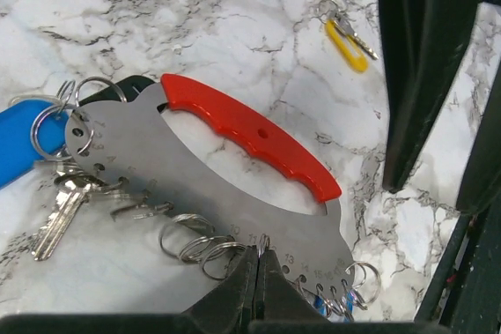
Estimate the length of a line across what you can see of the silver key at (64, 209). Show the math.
Physical span ≈ 3.5 cm
Opposite edges: (40, 260), (79, 180)
Span in the image = √((79 − 40)² + (260 − 180)²) = 89 px
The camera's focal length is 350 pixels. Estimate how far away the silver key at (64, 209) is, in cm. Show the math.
Distance from the camera = focal length × physical span / span in the image = 350 × 3.5 / 89 = 13.8 cm
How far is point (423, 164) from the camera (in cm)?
27.9
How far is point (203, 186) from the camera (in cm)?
16.2
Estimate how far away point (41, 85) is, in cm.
14.8
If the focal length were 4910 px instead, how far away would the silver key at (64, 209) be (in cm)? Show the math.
Distance from the camera = focal length × physical span / span in the image = 4910 × 3.5 / 89 = 193.1 cm
